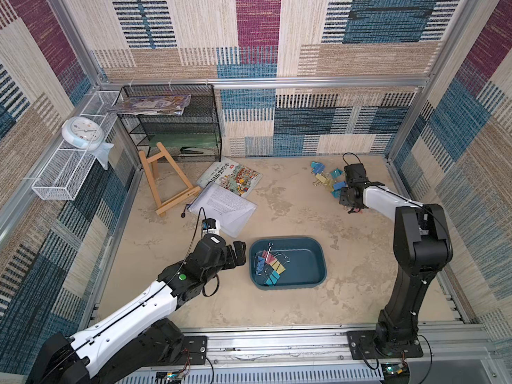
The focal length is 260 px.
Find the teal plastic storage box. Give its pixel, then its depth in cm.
(309, 271), 89.3 cm
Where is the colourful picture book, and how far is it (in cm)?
(240, 179), 113.9 cm
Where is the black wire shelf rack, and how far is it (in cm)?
(196, 131), 113.9 cm
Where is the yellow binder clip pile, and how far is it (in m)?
(321, 180), 1.133 m
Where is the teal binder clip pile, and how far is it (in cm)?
(337, 172), 110.6 cm
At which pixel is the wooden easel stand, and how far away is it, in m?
(192, 190), 1.050 m
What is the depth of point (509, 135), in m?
0.678
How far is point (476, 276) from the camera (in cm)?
80.3
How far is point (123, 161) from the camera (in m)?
1.138
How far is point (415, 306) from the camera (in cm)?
60.6
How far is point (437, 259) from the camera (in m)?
0.533
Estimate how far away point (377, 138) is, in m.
1.198
